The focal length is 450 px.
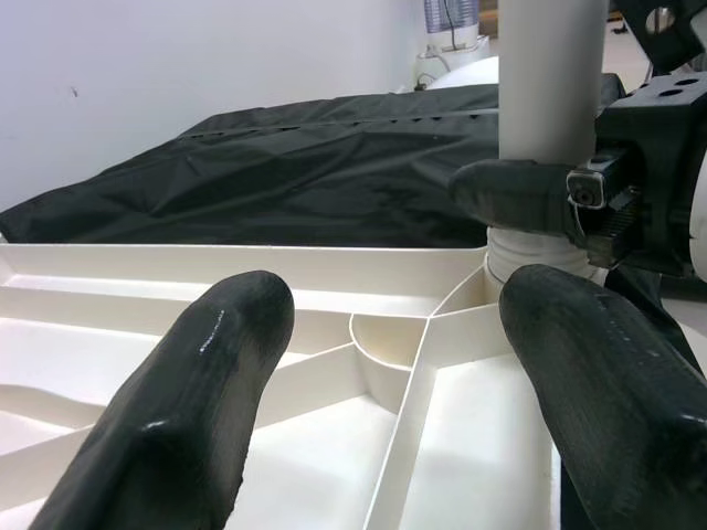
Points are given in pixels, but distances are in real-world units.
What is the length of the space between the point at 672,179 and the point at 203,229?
11.06 inches

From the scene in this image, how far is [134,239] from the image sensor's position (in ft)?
1.10

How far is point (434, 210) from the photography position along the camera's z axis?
286 millimetres

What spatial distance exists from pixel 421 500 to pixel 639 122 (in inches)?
5.44

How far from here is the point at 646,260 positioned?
150 mm

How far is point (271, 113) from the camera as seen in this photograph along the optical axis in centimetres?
57.1

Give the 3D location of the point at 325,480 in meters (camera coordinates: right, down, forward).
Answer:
(-0.012, 0.079, 0.164)

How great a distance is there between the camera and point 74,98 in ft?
1.53

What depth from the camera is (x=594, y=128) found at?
15.2cm

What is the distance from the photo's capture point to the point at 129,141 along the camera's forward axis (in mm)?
523

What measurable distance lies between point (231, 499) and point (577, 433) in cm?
5.4

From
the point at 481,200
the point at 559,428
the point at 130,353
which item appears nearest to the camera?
the point at 559,428

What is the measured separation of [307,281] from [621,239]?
0.512 feet

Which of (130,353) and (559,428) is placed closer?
(559,428)

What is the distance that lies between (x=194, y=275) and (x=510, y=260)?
18.6 cm

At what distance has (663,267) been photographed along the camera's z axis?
5.81 inches

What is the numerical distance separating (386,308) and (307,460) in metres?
0.09

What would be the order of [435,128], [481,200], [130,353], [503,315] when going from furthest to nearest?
[435,128] → [130,353] → [481,200] → [503,315]

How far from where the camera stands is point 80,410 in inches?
8.17

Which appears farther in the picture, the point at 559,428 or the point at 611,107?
the point at 611,107

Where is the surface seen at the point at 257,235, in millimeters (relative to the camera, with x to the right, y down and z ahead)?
(-67, -20, 306)

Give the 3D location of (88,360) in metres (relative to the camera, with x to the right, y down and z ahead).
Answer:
(-0.146, 0.052, 0.244)

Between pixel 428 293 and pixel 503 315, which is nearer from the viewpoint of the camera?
pixel 503 315
